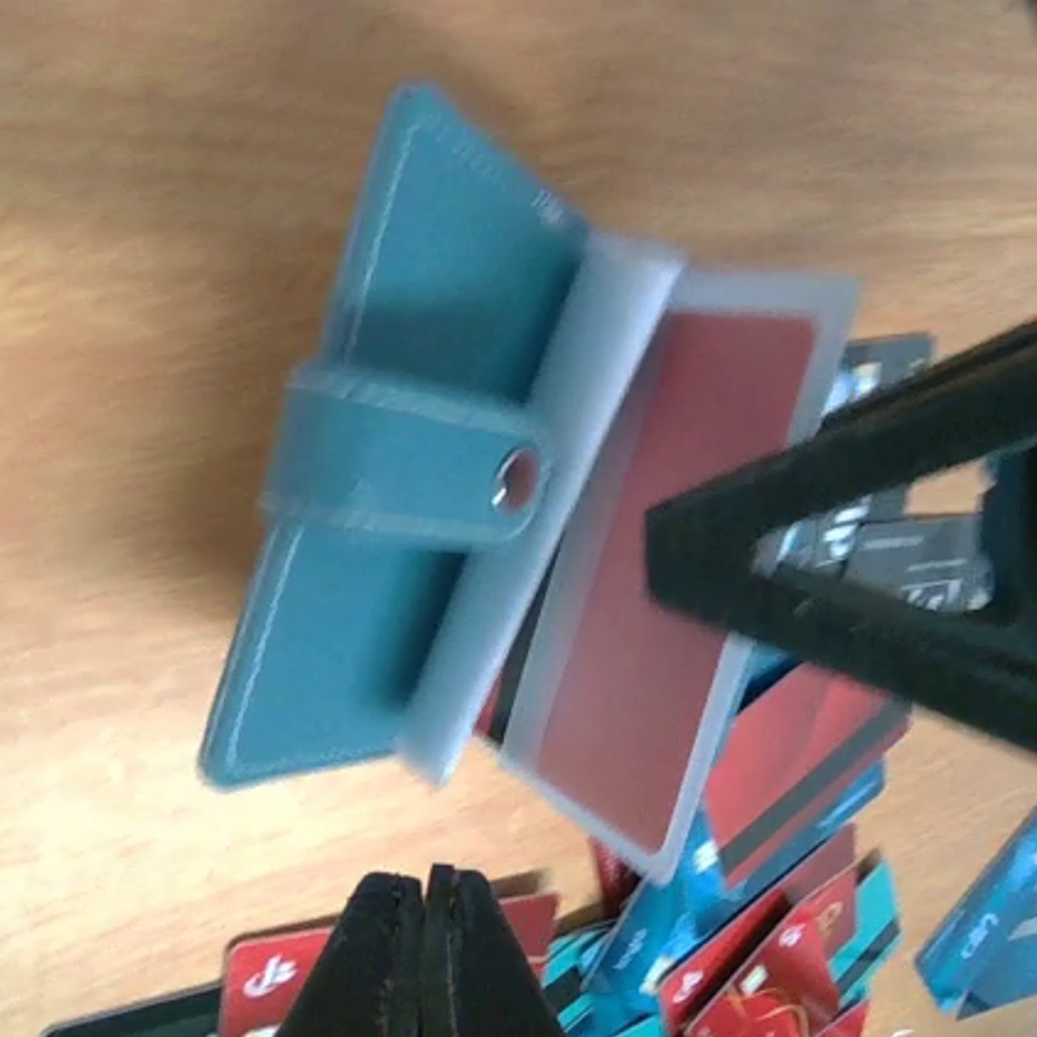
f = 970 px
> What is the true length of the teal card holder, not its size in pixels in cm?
10.2 cm
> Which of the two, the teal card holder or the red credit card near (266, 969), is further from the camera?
the red credit card
